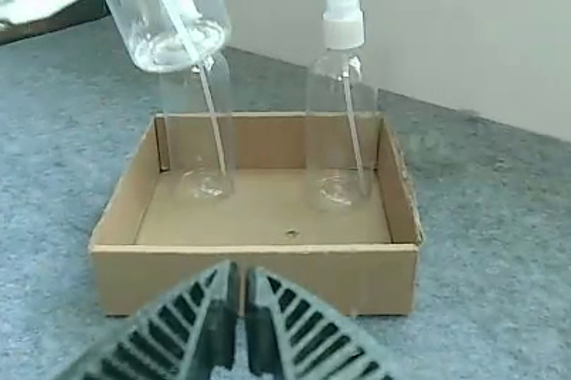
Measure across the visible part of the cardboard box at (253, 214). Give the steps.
Actual size ≈ 15.7 cm
Edge pixels: (104, 214), (417, 214)
Size in pixels = 417 - 104 = 313 px
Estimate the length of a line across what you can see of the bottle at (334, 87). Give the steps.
Actual size ≈ 3.9 cm
Edge pixels: (306, 87), (374, 87)
Size in pixels = 374 - 306 = 68 px
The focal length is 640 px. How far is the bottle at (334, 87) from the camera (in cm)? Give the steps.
Depth = focal length × actual size / size in pixels = 640 × 3.9 / 68 = 36.7 cm
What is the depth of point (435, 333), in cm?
30.1
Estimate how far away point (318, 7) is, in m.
0.580
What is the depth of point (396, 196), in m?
0.357
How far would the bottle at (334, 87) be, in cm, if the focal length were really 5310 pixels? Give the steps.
Depth = focal length × actual size / size in pixels = 5310 × 3.9 / 68 = 304.5 cm
